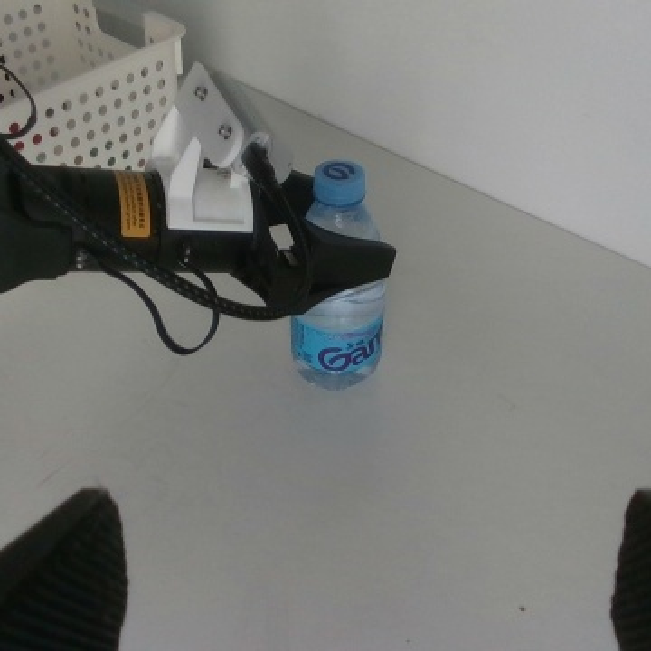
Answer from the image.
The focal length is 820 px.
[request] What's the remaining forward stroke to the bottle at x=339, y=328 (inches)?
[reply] 15.8 inches along the approach axis.
